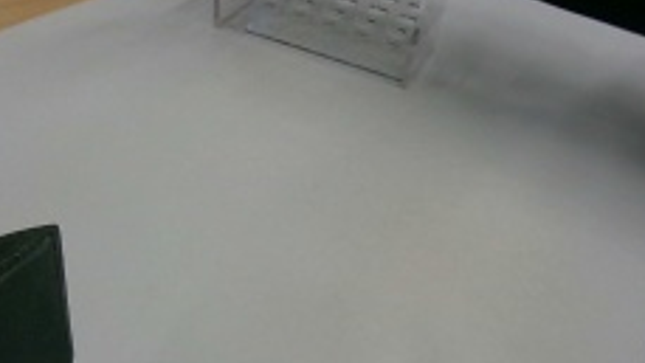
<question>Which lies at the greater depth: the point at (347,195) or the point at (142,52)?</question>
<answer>The point at (142,52).</answer>
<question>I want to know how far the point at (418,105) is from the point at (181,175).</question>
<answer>Roughly 0.17 metres.</answer>
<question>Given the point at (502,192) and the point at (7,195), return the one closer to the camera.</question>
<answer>The point at (7,195).</answer>
